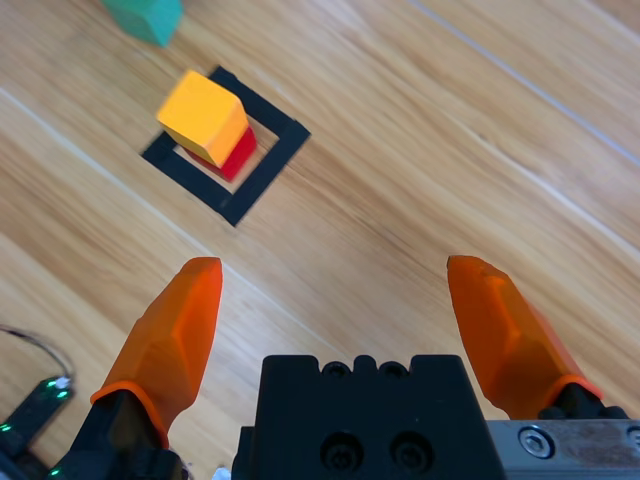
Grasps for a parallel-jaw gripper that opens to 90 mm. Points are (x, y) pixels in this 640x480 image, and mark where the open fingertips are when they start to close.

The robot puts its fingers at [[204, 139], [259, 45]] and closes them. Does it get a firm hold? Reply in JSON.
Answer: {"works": false, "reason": "finger_hits_object"}

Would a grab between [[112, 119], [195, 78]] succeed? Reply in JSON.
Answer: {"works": false, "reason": "slips"}

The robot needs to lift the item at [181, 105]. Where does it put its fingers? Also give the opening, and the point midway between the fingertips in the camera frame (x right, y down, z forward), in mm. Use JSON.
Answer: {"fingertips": [[187, 166], [238, 94]], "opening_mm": 64, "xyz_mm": [-76, -84, 279]}

